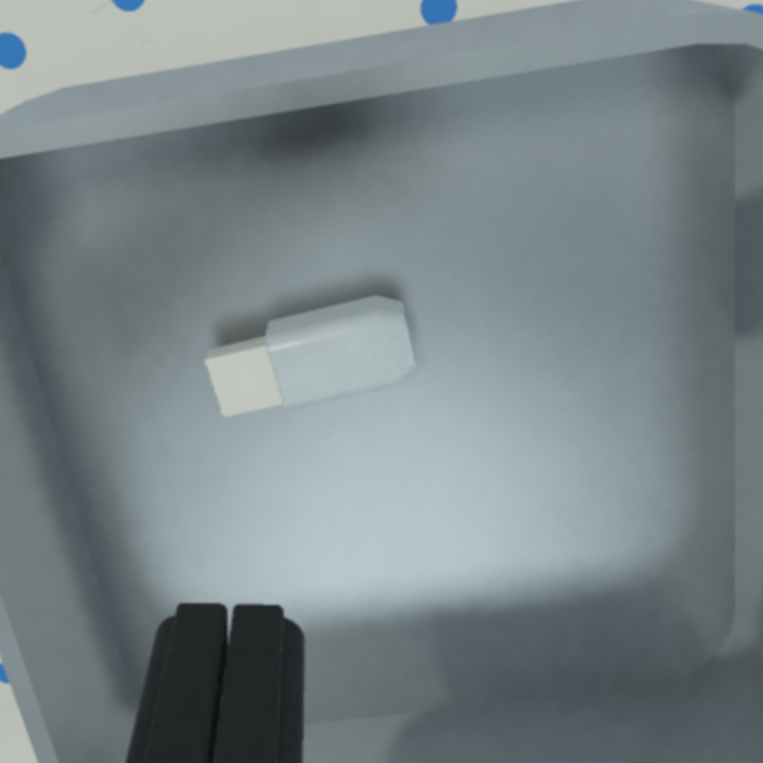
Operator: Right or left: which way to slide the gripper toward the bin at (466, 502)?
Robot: right
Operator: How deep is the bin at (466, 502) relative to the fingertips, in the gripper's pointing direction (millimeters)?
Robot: 132 mm
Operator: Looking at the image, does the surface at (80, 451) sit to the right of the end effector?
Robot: no
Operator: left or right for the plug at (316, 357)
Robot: right
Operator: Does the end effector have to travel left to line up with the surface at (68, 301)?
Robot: yes
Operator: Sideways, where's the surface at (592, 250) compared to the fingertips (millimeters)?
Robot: right: 81 mm
